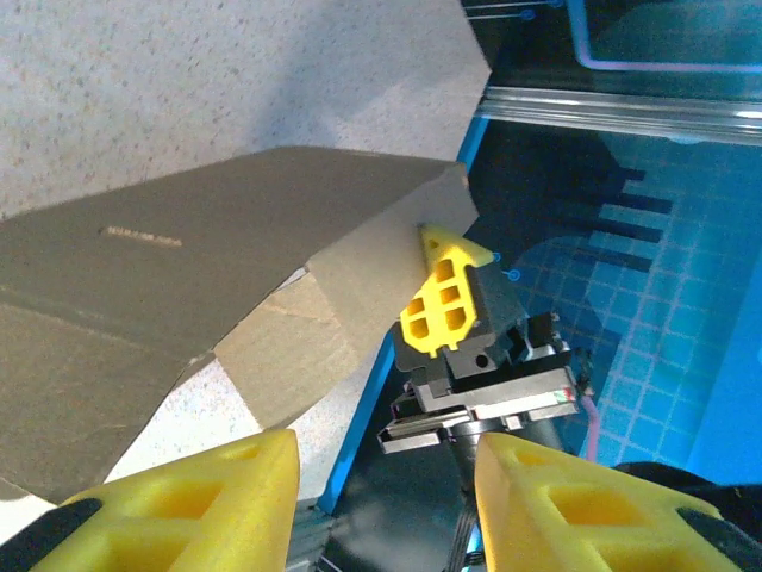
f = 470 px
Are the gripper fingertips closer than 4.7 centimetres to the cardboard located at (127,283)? nope
